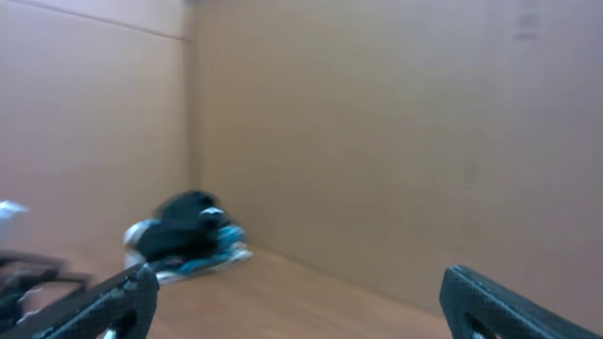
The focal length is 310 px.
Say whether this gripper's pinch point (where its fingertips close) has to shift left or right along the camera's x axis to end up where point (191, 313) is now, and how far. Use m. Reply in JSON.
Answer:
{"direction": "left", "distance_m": 0.209}

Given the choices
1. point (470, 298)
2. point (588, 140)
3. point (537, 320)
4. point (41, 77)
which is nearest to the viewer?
point (537, 320)

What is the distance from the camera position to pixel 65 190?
84.2 centimetres

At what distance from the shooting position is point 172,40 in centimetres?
100.5

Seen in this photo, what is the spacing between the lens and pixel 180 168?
1093 mm

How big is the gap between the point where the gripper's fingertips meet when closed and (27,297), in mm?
366

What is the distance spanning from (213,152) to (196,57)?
0.328m

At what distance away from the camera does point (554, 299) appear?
50.2 cm

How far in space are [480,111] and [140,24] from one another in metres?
0.959

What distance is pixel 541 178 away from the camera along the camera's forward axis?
498 millimetres

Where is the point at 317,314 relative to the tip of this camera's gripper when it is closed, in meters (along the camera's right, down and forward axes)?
(0.037, 0.259, 0.515)

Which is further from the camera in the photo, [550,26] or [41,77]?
[41,77]

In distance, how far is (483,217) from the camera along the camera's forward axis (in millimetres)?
554

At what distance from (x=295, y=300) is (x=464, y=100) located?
524 mm

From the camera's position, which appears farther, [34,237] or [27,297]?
[34,237]

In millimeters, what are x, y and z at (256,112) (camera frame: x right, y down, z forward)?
(-121, -160, 881)

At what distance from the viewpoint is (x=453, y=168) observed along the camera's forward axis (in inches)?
22.71

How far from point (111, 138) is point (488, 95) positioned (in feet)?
3.187

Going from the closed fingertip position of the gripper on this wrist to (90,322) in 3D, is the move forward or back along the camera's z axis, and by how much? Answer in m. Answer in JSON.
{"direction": "back", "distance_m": 0.028}

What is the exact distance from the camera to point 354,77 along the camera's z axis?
0.683 m

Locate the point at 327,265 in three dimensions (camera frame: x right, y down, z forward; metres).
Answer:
(0.072, 0.246, 0.777)

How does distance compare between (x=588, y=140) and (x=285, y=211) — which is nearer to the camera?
(x=588, y=140)

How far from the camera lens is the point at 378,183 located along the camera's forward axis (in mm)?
673

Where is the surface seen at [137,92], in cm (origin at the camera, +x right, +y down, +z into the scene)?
(-50.4, -23.5, 94.6)

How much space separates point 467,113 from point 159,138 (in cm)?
90.4

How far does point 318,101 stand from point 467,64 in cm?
32.5

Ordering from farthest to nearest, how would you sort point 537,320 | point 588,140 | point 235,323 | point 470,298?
point 235,323 > point 588,140 > point 470,298 > point 537,320
